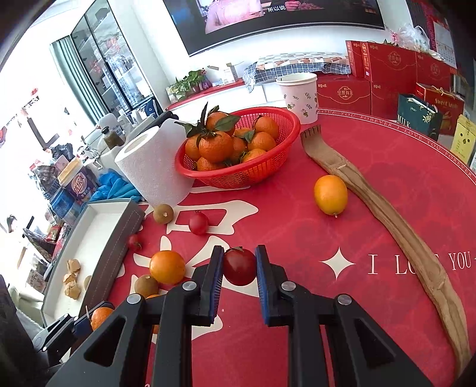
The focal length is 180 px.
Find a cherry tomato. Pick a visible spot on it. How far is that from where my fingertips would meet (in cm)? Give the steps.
Where the fingertips would meet: at (241, 254), depth ≈ 12.9 cm
Cherry tomato: at (239, 266), depth ≈ 10.8 cm
Ahead = object depth − fingertip depth = 10.8 − 12.9 = -2.1 cm
Right of the fingertips ≈ -0.1 cm
Down from the fingertips ≈ 0.2 cm
Straight-line distance = √(ahead² + right² + down²) = √((-2.1)² + (-0.1)² + 0.2²) = 2.1 cm
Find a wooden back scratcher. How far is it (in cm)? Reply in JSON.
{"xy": [386, 214], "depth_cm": 12.9}
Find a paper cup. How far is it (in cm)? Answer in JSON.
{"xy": [300, 97], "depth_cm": 24.7}
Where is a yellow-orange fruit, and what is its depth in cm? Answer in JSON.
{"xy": [330, 195], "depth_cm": 14.5}
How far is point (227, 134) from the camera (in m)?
0.21
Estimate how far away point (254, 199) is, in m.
0.21
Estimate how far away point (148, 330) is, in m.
0.06
